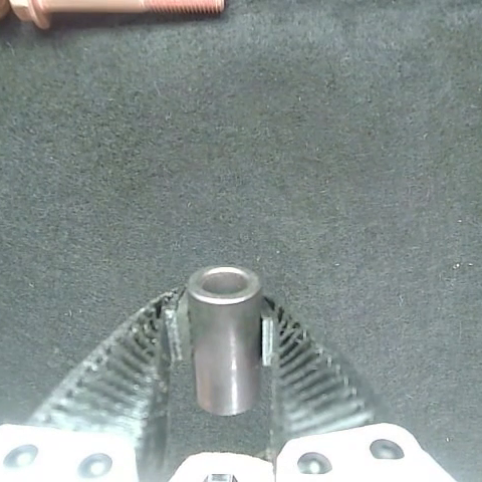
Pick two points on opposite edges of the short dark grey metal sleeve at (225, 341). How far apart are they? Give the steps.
Actual size ≈ 1.9 cm
Edge pixels: (191, 341), (261, 341)
Apparent size = 261 − 191 = 70 px
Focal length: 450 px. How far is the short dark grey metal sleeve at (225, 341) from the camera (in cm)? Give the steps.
Depth = focal length × actual size ÷ apparent size = 450 × 1.9 ÷ 70 = 12.2 cm
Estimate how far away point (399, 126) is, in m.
0.181
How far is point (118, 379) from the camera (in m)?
0.093
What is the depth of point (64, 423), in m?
0.083
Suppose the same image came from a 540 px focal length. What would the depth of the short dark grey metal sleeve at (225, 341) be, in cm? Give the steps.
Depth = focal length × actual size ÷ apparent size = 540 × 1.9 ÷ 70 = 14.7 cm
